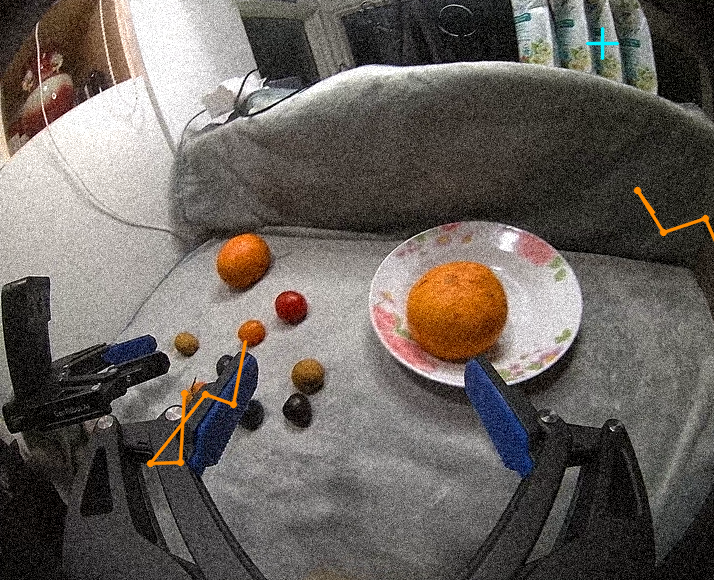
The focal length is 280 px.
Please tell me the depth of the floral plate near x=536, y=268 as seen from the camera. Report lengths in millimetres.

212

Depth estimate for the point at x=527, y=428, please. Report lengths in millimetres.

62

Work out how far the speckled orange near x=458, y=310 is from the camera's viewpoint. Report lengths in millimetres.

158

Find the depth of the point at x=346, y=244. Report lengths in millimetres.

347

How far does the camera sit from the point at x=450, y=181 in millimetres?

247

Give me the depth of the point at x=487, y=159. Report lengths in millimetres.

217

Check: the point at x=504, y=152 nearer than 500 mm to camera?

yes

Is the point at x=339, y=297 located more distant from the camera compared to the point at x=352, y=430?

yes

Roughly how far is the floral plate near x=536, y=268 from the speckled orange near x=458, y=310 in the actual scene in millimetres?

118

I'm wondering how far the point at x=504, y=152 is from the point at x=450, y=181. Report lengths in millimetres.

63

